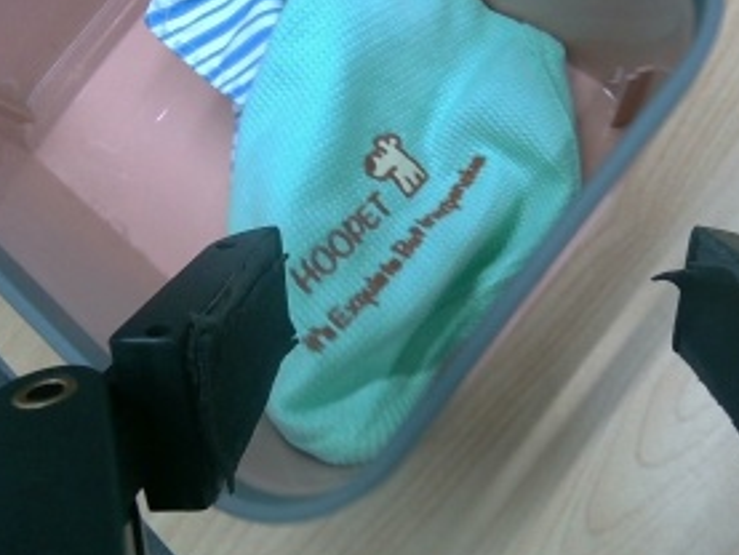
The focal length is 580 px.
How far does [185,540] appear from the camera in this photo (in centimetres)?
24.6

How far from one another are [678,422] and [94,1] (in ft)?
1.06

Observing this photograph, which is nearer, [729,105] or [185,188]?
[729,105]

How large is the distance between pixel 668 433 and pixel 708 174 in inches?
3.92

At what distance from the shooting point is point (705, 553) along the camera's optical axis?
188mm

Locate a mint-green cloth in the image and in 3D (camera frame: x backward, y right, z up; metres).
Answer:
(412, 206), at (-0.207, 0.016, 0.025)

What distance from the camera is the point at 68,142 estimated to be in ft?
0.97

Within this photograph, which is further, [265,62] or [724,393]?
[265,62]

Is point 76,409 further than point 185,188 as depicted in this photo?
No

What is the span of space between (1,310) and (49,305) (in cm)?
13.6

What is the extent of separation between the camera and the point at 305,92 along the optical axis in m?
0.20

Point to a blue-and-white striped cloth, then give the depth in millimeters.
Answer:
[209,12], 234 millimeters

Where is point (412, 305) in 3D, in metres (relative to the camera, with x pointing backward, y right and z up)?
(-0.193, 0.015, -0.009)

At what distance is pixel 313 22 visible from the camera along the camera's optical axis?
0.647 feet

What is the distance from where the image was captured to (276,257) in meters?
0.10

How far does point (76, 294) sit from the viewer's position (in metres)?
0.20

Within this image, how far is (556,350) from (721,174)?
0.306 ft

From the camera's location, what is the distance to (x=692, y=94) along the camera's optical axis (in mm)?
215

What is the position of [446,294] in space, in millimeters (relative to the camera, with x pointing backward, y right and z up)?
(-203, 28, -6)
